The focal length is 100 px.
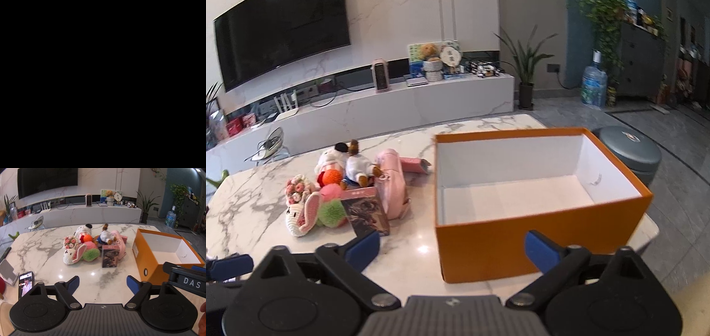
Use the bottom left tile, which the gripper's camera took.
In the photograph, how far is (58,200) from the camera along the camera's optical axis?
1.47 m

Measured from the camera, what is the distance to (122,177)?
140.1 centimetres

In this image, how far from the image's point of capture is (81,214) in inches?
59.98

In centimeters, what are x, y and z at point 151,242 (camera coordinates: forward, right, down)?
(42.9, 23.5, -6.0)

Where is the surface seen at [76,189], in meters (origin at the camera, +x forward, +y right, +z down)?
(1.422, -0.496, -1.188)

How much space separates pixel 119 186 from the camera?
60.15 inches

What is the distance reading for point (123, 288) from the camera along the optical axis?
0.31 meters

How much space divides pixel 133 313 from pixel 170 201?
2.92m

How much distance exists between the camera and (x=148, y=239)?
16.64 inches

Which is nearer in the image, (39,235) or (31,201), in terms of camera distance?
(39,235)

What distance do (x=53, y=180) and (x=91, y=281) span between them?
1.77 meters

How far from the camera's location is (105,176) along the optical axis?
53.42 inches

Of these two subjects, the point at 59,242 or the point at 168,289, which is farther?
the point at 59,242

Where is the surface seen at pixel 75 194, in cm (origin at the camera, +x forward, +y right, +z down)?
(149.5, -52.6, -110.5)

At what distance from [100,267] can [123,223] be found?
5.333 feet

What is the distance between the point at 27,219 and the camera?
1279 millimetres

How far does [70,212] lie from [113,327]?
5.582 feet

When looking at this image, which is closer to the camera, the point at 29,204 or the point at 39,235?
the point at 39,235

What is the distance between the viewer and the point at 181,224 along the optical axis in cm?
200.3

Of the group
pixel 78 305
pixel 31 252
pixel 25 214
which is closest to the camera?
pixel 78 305

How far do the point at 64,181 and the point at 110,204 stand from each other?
937mm

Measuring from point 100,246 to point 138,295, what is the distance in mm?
337

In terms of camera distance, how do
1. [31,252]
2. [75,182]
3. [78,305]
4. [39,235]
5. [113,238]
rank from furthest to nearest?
[75,182], [39,235], [31,252], [113,238], [78,305]
